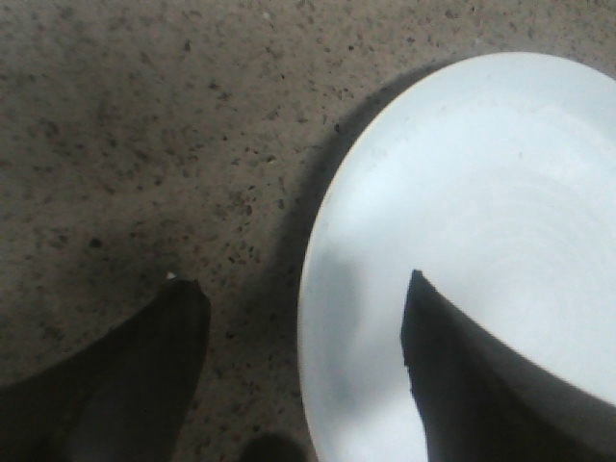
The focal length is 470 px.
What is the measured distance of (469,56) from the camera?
0.18 metres

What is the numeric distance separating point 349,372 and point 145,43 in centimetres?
11.7

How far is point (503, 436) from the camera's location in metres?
0.07

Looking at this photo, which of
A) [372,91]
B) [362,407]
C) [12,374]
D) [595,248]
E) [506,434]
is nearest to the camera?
[506,434]

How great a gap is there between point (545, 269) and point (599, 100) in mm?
66

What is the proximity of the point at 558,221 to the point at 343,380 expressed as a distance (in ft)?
0.35

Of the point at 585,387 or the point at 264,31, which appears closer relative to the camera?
the point at 264,31

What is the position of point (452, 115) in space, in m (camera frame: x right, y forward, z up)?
(0.050, 0.164, 0.033)

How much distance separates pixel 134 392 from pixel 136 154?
0.249 ft

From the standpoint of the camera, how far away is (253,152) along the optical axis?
0.15 m

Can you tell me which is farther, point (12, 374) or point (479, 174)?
point (479, 174)

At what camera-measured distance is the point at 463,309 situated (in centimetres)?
16.4

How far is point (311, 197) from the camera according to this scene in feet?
0.50

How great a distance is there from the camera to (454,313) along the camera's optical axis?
0.10 metres

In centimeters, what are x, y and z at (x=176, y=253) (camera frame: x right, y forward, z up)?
(-3.9, 13.8, -1.3)

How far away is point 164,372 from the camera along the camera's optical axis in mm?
95

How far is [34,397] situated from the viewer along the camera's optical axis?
6.9cm

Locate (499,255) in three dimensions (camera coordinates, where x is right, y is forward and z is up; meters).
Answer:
(0.069, 0.172, -0.017)

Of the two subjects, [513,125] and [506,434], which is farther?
[513,125]

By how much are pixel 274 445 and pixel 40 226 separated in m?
0.09

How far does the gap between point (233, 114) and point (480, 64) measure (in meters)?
0.08

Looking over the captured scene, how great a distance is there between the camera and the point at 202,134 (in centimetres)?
14.5

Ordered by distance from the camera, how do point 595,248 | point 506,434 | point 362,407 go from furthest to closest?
1. point 595,248
2. point 362,407
3. point 506,434
